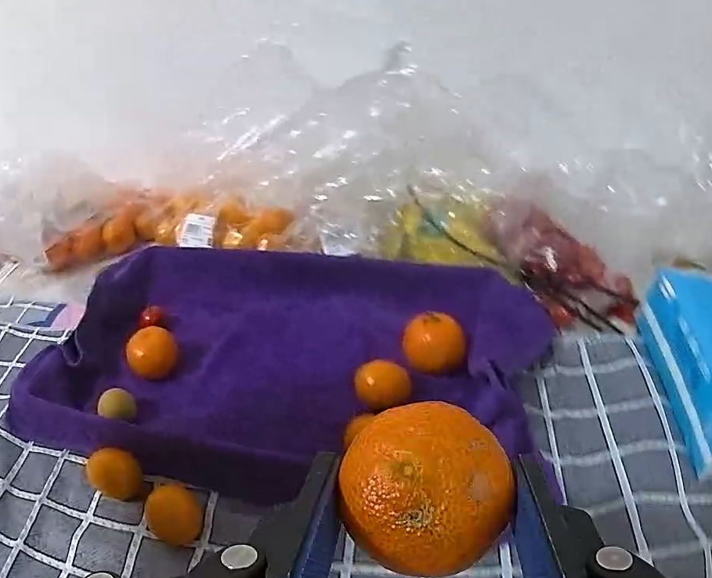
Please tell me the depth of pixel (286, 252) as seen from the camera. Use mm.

about 422 mm

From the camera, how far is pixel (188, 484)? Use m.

about 0.267 m

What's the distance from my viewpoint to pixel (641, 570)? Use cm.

about 6.0 cm

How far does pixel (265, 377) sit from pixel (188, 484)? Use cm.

about 10.0 cm

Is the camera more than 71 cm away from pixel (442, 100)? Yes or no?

no

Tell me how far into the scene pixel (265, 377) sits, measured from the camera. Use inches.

about 13.5 in

